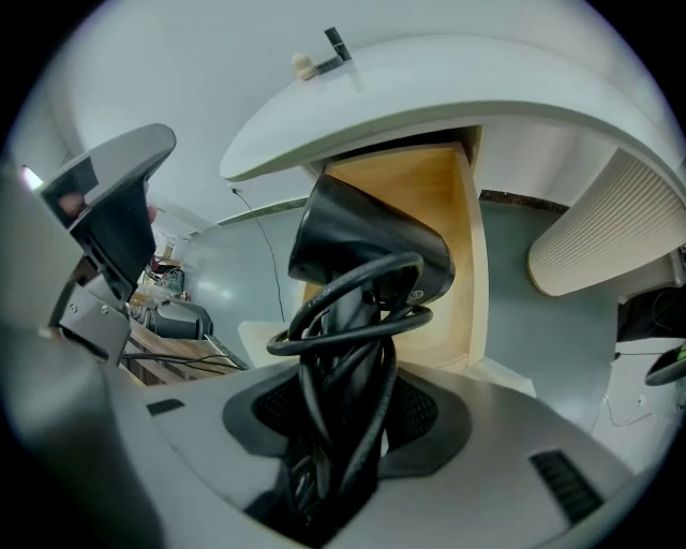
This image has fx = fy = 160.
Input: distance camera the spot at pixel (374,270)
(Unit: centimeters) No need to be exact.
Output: ~8 centimeters
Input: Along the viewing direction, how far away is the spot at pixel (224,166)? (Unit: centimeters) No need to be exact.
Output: ~16 centimeters
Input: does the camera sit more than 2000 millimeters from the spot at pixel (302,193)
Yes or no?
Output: no
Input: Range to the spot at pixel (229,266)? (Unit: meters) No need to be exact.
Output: ~1.65 meters
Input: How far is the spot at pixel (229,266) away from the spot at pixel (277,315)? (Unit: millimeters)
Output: ~1032 millimeters
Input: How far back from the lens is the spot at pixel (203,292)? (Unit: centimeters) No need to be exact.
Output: ~185 centimeters
